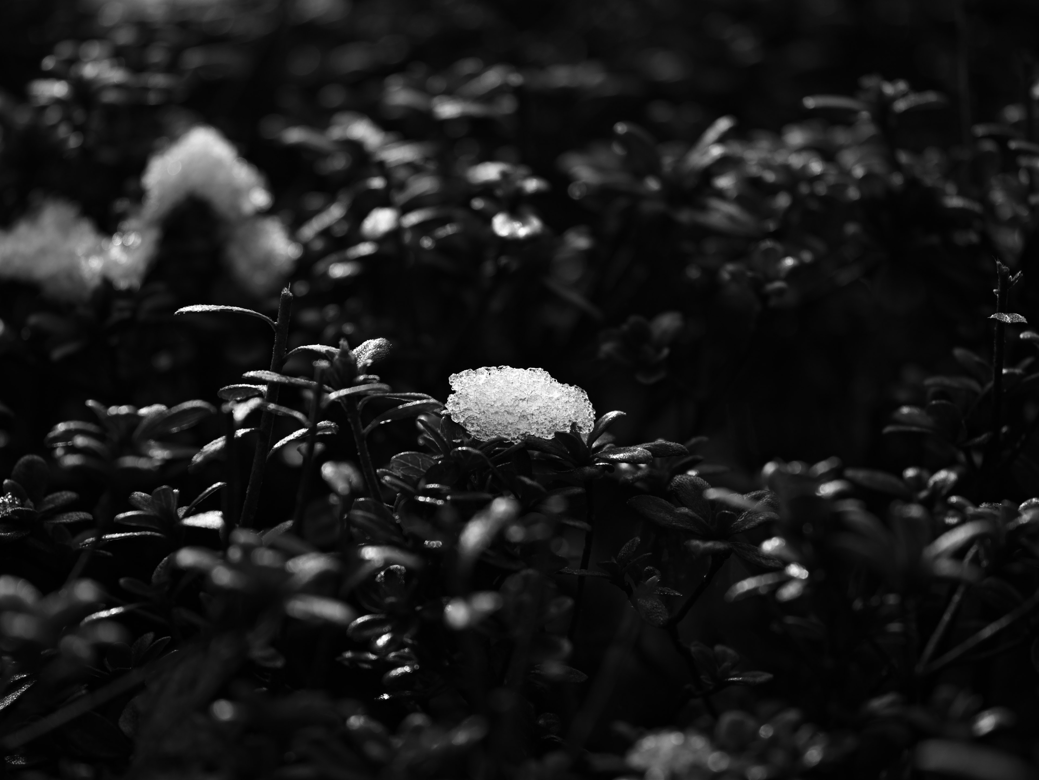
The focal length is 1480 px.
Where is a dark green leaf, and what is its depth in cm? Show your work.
Pixel: (226, 311)
Edge pixels: (174, 312), (273, 321)
Apparent size = sqrt((273 - 174)^2 + (321 - 312)^2) = 99 px
Physical size: about 2.1 cm
Distance = focal length * physical size / apparent size = 1480 * 2.1 / 99 = 31.4 cm
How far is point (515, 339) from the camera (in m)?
0.426
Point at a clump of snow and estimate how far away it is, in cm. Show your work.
Pixel: (516, 403)
Edge pixels: (448, 397), (594, 410)
Apparent size = sqrt((594 - 448)^2 + (410 - 397)^2) = 147 px
Physical size: about 3.1 cm
Distance = focal length * physical size / apparent size = 1480 * 3.1 / 147 = 31.2 cm
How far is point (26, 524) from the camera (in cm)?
31.0
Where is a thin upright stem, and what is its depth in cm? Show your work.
Pixel: (267, 414)
Edge pixels: (246, 527), (288, 290)
Apparent size = sqrt((288 - 246)^2 + (527 - 290)^2) = 241 px
Physical size: about 4.9 cm
Distance = focal length * physical size / apparent size = 1480 * 4.9 / 241 = 30.1 cm
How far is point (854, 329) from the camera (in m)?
0.466
